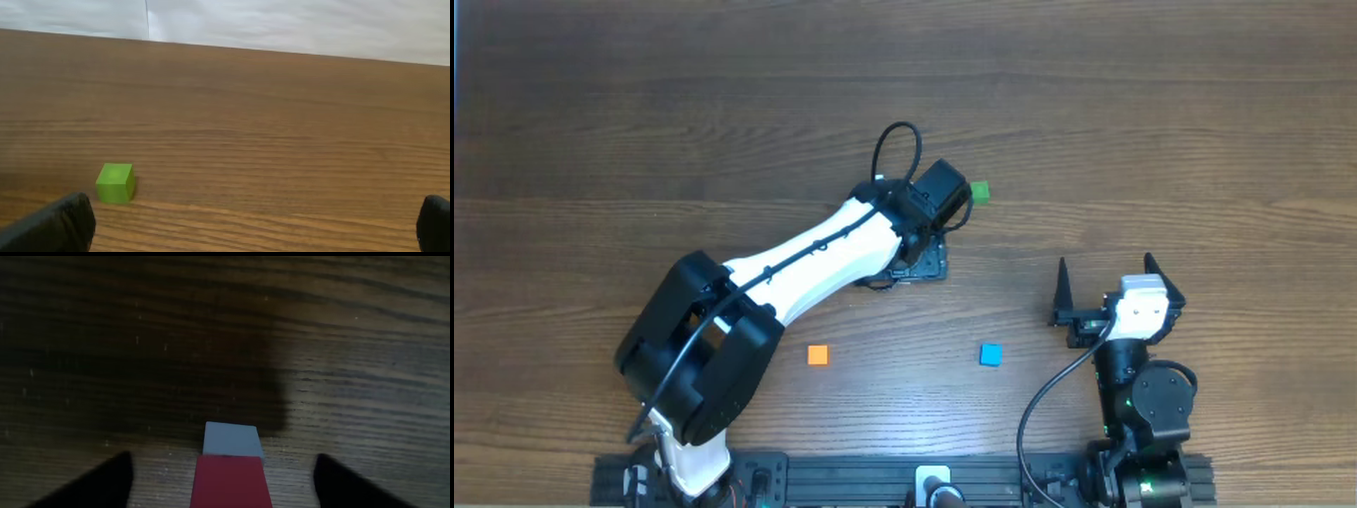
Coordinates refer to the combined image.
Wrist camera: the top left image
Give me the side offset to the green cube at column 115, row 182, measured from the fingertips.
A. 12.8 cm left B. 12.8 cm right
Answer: A.
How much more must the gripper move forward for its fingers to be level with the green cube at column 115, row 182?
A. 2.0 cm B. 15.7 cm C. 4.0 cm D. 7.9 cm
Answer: B.
